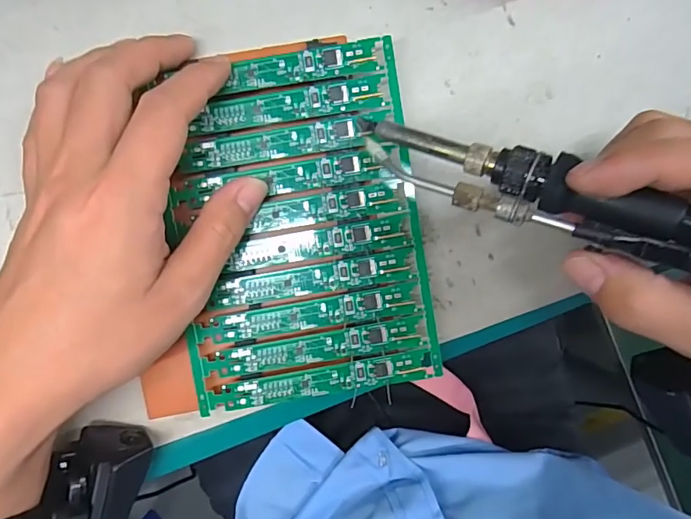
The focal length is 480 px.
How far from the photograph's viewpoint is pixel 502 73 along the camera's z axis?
0.810 ft

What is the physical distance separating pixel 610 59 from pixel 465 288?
14.0 cm

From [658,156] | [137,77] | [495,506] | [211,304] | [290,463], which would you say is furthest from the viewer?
[290,463]

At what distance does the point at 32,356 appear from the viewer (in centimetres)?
17.2

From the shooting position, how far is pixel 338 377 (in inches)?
9.38

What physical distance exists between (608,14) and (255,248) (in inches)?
8.52

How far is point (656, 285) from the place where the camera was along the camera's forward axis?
17.4 centimetres

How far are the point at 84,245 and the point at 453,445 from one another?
0.33 metres

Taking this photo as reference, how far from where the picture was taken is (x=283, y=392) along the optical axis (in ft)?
0.78

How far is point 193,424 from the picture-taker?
0.25 m

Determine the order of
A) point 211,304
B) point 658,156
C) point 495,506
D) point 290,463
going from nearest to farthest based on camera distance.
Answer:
1. point 658,156
2. point 211,304
3. point 495,506
4. point 290,463

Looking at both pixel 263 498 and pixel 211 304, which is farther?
pixel 263 498

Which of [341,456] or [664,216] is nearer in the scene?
[664,216]

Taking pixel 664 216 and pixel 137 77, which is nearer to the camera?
pixel 664 216

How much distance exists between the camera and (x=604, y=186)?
16.6 centimetres

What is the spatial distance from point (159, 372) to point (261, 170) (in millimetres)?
115

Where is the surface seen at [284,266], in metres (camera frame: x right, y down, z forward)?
(-0.030, 0.004, 0.236)

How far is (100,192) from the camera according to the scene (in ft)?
0.58

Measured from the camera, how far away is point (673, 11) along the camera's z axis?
0.813ft

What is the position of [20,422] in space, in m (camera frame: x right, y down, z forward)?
(-0.117, 0.059, 0.173)

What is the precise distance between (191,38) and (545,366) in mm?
408

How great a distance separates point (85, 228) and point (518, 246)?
20.1 centimetres

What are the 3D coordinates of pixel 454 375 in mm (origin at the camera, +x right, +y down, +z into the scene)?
(100, 106, 439)
